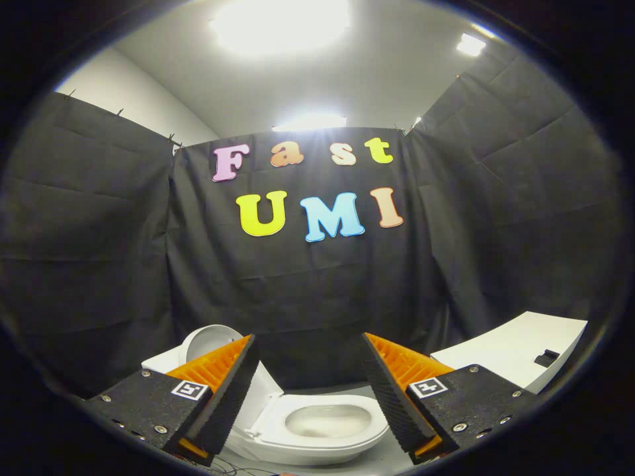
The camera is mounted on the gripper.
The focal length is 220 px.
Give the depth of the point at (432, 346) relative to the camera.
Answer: 111.2 cm
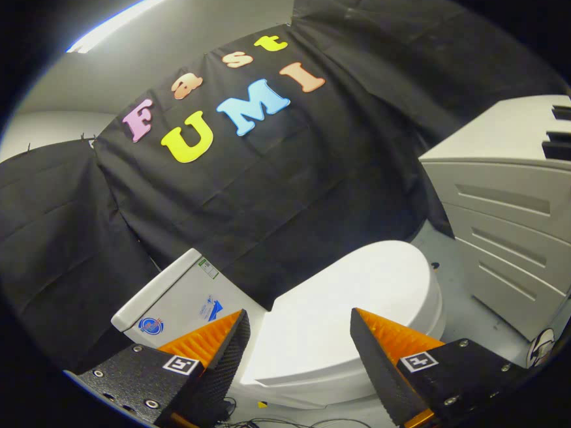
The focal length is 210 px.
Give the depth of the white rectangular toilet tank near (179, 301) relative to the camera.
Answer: 39.3 cm
